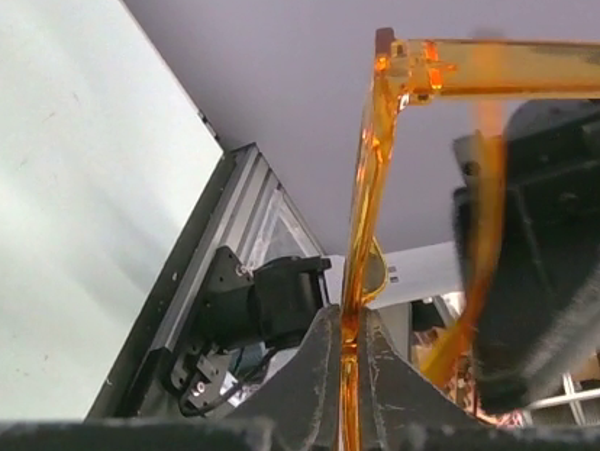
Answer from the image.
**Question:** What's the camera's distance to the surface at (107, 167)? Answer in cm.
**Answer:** ~56.9 centimeters

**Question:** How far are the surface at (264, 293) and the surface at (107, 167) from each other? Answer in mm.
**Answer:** ~195 millimeters

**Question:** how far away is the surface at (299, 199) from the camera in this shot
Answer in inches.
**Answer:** ~35.6 inches

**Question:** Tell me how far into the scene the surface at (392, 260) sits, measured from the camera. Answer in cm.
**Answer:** ~56.4 centimeters

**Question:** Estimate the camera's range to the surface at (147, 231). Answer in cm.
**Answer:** ~59.2 centimeters

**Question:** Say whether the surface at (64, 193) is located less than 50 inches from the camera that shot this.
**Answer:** yes

